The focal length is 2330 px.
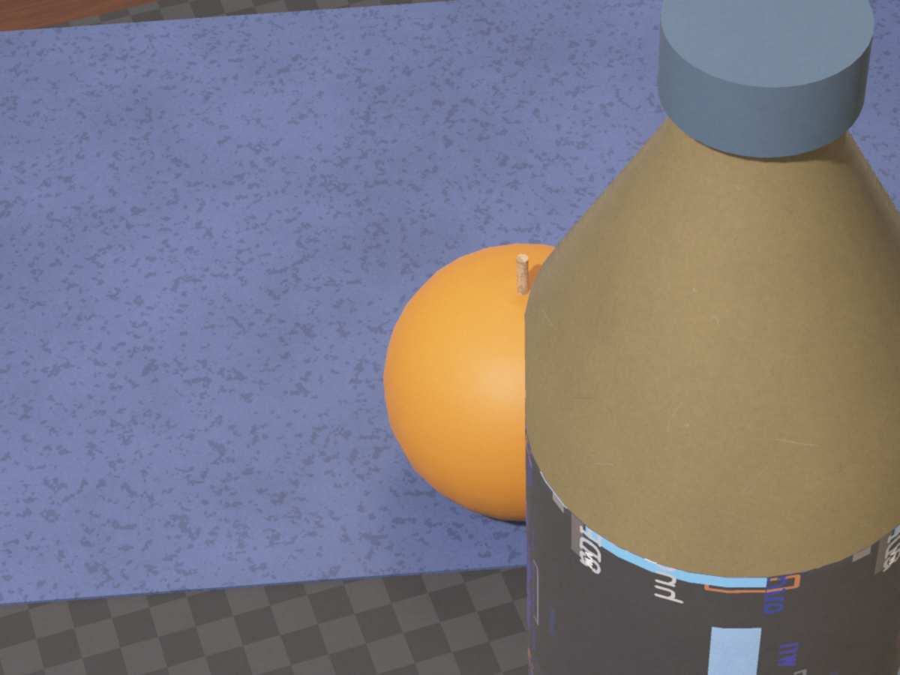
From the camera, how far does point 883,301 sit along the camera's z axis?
35.0 cm

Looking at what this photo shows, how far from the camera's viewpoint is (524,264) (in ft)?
1.63

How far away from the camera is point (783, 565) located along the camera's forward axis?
0.37 metres

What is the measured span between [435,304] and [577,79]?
0.15m

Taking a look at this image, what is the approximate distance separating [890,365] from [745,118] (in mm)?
52

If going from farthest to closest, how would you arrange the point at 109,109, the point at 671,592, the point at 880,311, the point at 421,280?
the point at 109,109 > the point at 421,280 > the point at 671,592 > the point at 880,311

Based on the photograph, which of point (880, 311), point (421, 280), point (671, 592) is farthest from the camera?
point (421, 280)

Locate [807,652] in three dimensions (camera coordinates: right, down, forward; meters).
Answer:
(0.059, 0.052, 0.385)

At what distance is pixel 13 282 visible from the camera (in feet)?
1.94

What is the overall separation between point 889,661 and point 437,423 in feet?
0.42

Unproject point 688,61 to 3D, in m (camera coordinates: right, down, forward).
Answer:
(0.033, -0.038, 0.323)

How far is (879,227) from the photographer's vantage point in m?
0.35

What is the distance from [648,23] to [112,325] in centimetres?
18.0

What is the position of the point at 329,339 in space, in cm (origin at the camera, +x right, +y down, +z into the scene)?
(-3.0, 0.0, 57.5)

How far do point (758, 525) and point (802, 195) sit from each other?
0.175ft

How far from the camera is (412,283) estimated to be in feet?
1.93

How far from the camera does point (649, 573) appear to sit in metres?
0.37

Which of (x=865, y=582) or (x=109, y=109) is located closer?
(x=865, y=582)

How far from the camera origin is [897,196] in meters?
0.60

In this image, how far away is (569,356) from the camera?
36.2 cm

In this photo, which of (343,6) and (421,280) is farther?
(343,6)

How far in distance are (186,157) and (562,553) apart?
264 mm
